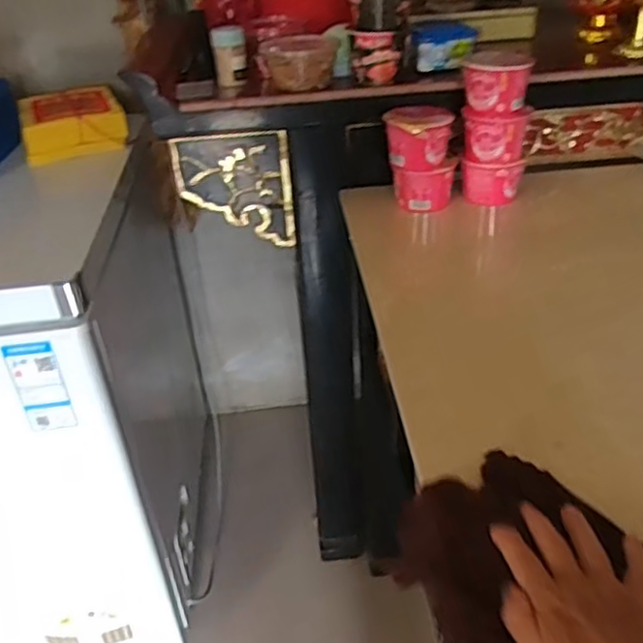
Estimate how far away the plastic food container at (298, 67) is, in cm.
99.9
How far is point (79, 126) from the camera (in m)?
1.248
